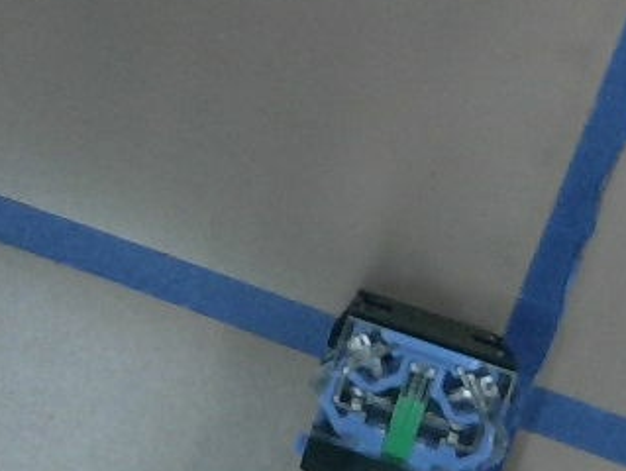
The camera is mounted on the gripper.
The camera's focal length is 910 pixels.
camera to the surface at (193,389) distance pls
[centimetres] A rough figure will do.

approximately 20 cm

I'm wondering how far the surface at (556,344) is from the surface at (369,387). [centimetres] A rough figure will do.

approximately 5 cm

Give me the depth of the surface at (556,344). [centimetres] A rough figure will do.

approximately 19 cm

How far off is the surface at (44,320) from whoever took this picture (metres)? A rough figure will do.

approximately 0.20 m

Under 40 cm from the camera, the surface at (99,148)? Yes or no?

yes

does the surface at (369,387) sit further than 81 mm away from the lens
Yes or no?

yes

